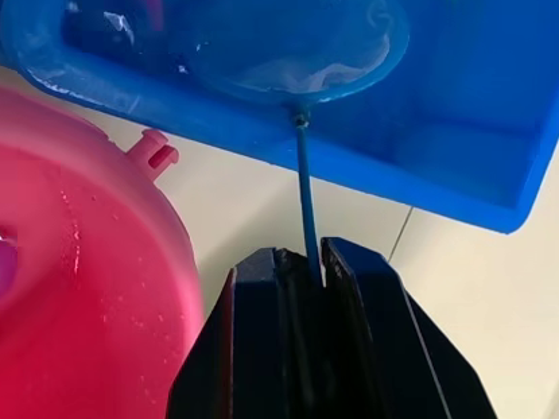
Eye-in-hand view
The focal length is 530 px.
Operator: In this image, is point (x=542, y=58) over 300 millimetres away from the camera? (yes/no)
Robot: No
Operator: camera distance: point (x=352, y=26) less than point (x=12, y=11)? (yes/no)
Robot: No
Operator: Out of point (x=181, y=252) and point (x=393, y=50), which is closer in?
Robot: Point (x=181, y=252)
